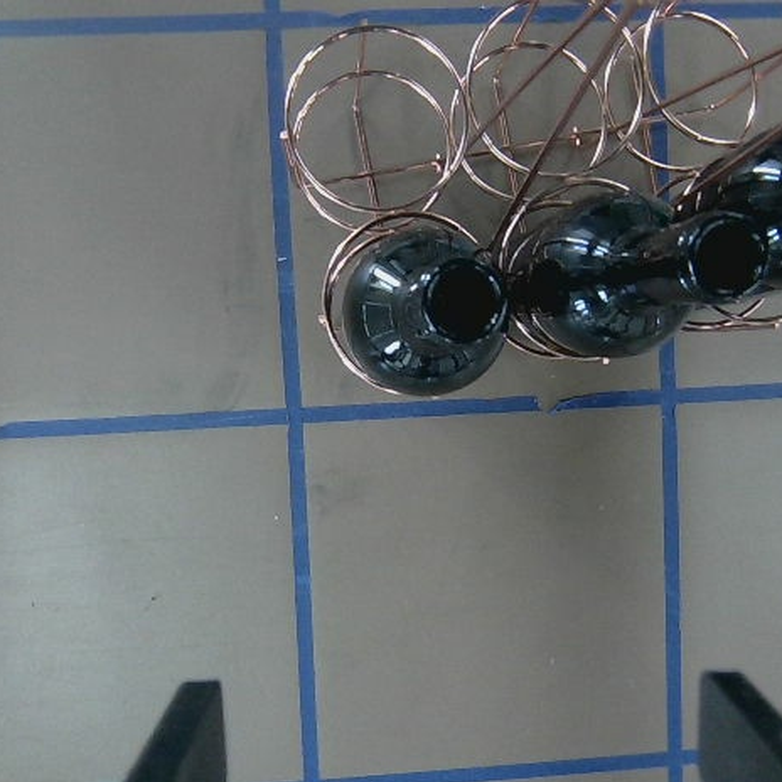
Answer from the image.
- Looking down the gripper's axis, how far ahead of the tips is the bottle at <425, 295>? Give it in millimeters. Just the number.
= 80
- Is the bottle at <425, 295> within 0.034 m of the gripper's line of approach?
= No
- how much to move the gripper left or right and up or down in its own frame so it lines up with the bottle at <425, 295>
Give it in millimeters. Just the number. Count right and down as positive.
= -4, -84
